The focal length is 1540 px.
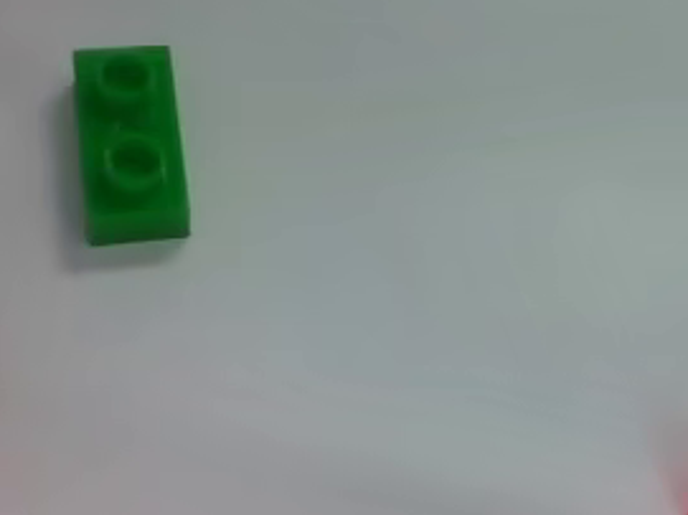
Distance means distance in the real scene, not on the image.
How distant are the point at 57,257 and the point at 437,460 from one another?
67 mm

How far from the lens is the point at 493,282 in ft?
0.822

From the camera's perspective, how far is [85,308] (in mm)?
243

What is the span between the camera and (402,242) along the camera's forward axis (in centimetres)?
25.2

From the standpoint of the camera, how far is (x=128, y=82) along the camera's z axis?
25.1 centimetres

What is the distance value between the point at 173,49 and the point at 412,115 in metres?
0.042

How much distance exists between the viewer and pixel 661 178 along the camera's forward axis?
0.859 feet

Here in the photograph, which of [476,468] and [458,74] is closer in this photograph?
[476,468]

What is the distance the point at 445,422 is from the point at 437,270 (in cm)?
2.6

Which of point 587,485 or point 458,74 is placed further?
point 458,74

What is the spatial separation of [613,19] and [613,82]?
14 mm

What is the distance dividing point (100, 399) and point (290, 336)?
0.099ft

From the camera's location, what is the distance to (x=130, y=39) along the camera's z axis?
0.870ft

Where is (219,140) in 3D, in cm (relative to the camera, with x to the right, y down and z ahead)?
(-2.1, -1.9, 25.8)

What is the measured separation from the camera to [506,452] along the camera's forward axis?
0.237m

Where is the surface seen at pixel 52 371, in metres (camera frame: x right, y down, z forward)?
(-0.043, 0.017, 0.237)

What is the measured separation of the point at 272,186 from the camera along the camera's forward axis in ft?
0.837

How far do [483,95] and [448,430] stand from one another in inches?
2.45

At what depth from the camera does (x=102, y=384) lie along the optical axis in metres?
0.237

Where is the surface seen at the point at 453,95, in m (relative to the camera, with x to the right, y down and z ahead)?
(0.019, -0.028, 0.266)
